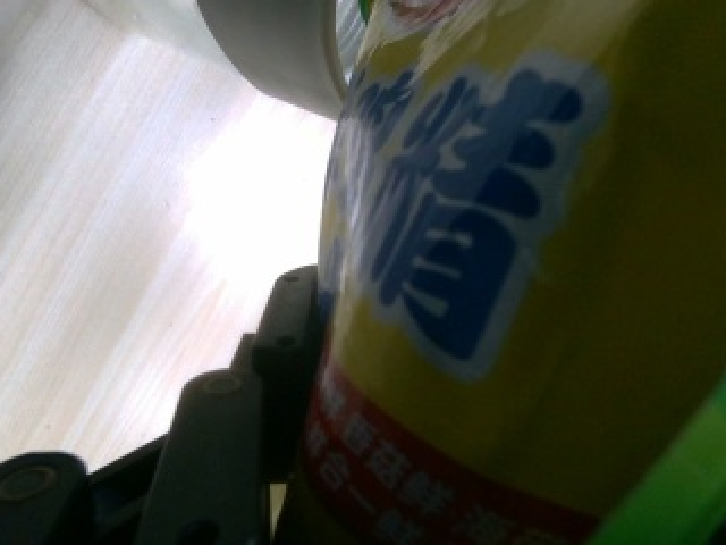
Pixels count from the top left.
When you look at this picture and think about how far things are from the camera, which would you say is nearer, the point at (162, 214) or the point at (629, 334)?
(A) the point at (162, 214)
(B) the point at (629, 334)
(B)
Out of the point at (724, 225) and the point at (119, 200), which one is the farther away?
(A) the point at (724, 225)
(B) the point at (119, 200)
(B)
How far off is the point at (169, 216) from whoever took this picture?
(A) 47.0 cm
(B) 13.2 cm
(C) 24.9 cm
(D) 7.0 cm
(C)
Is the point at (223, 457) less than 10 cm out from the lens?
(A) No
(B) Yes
(B)
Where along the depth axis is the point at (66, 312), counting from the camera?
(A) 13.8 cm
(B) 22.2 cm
(B)
